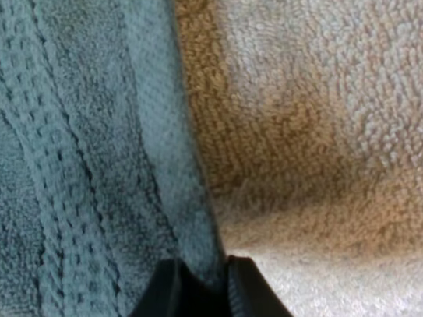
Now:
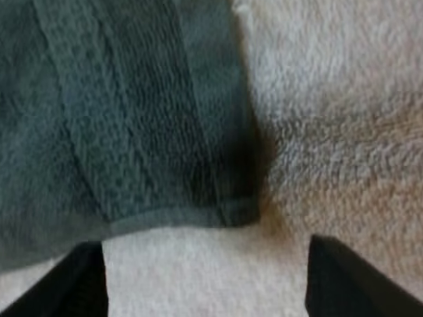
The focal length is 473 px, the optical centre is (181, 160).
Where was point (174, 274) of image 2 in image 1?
out of view
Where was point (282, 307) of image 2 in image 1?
out of view
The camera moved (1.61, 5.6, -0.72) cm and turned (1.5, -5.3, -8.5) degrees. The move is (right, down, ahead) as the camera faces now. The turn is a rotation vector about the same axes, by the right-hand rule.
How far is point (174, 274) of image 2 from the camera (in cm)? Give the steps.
In image 1: out of view, so can't triangulate
Depth ~ 19.8 cm
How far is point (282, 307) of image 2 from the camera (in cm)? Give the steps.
In image 1: out of view, so can't triangulate
Depth ~ 18.4 cm
